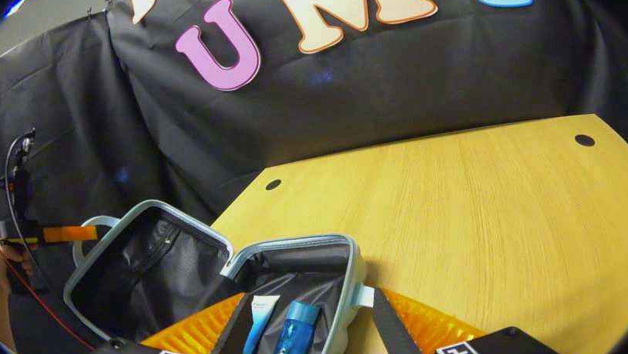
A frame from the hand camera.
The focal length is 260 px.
<question>Quick one: depth of the wooden table at (471, 216)? Give it in centimetres.</question>
<answer>34.9 centimeters</answer>
<question>Who is nearer to the camera, point (341, 303) or point (305, 69)?</question>
<answer>point (341, 303)</answer>
<question>So how far is the wooden table at (471, 216) from point (305, 69)? Give it in centimetres.</question>
<answer>54.8 centimeters</answer>
<question>Point (447, 231) or point (296, 230): which one is farther away from the camera?</question>
<answer>point (296, 230)</answer>
